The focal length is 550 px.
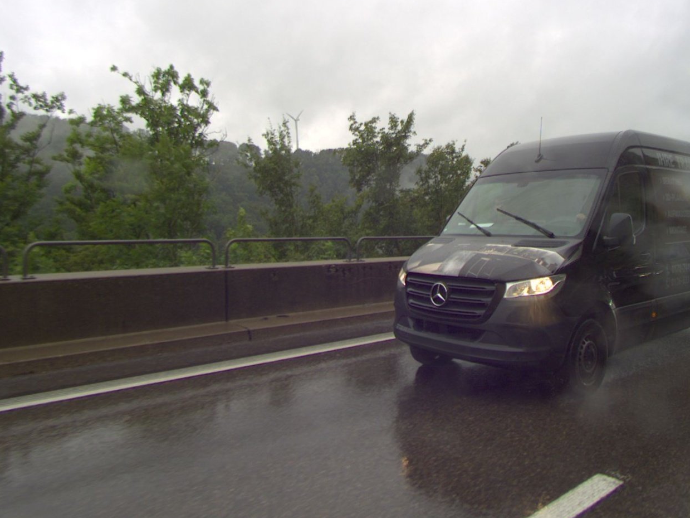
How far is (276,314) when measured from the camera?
8.23 m

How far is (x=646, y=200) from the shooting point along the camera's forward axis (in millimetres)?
5886

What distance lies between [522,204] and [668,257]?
5.87 ft

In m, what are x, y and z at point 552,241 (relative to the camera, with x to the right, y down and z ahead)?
(1.91, -0.16, 5.04)

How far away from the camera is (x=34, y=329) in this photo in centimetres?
625

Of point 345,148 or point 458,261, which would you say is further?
point 345,148

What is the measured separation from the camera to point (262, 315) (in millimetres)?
8059

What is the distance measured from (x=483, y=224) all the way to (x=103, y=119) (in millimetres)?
18379

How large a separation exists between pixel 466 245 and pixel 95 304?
4.37 meters

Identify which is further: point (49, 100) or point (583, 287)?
point (49, 100)

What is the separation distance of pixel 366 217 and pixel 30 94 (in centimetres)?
1158

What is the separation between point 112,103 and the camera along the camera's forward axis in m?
20.4

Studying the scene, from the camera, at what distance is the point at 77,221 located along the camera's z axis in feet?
68.3

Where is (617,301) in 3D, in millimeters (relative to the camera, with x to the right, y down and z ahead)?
(2556, 382, 5147)

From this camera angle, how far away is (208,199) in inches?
588

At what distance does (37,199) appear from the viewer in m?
18.3

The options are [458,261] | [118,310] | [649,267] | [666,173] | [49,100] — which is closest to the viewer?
[458,261]

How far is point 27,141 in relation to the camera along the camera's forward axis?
56.3ft

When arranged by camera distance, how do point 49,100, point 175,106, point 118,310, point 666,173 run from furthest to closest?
point 175,106, point 49,100, point 118,310, point 666,173

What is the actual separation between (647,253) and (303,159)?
12.7m

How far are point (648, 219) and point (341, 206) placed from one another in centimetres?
2075

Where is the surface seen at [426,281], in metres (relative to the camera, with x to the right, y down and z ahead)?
(0.83, 0.22, 5.62)

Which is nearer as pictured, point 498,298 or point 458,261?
point 498,298
